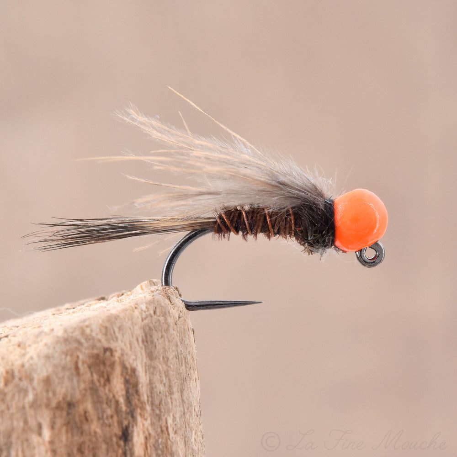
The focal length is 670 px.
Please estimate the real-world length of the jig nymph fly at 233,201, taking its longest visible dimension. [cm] It's 1.7cm long.
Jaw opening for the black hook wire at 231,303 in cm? About 0.4cm.
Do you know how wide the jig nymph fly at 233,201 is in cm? Something like 0.8cm.
